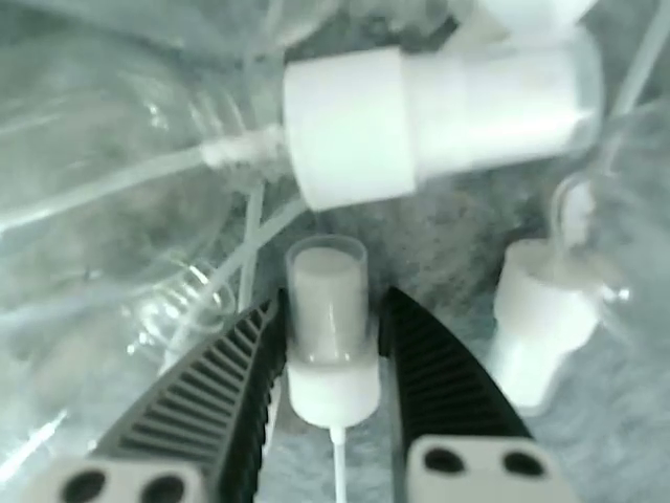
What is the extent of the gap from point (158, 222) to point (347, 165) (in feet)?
0.169

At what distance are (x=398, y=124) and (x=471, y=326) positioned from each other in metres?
0.071

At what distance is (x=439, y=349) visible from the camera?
10.2 centimetres

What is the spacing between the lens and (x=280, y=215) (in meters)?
0.109

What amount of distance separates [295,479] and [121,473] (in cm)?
9.8

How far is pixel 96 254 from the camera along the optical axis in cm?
11.1

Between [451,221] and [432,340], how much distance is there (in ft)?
0.092

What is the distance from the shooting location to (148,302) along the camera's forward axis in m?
0.119

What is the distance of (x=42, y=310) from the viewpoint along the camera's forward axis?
11.9cm

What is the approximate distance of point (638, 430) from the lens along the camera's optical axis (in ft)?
0.495

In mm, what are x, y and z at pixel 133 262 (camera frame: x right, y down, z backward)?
(-48, 1, -113)

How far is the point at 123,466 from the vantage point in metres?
0.074

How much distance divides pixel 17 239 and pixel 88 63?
0.046m

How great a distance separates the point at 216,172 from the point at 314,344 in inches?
1.82

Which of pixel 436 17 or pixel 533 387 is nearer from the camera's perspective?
pixel 436 17

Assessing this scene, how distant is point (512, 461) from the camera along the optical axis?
0.075 metres

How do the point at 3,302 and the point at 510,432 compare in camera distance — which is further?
the point at 3,302

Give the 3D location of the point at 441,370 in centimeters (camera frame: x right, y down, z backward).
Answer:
(2.2, 2.3, -9.7)

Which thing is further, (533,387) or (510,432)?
(533,387)

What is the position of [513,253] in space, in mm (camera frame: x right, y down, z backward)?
(42, -1, -110)

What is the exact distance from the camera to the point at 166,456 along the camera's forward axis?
80mm
